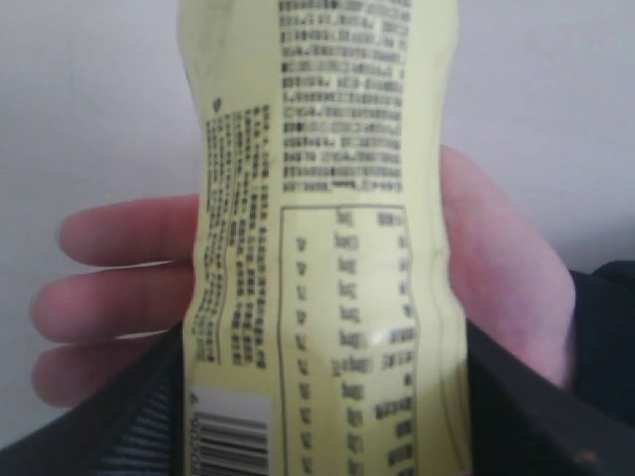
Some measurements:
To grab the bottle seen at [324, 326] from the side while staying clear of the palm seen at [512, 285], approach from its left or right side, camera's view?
Left

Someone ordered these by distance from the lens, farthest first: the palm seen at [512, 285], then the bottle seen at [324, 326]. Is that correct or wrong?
Correct

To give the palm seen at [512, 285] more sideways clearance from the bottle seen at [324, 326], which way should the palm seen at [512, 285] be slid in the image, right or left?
Right

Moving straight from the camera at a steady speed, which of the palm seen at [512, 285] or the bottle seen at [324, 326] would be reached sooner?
The bottle

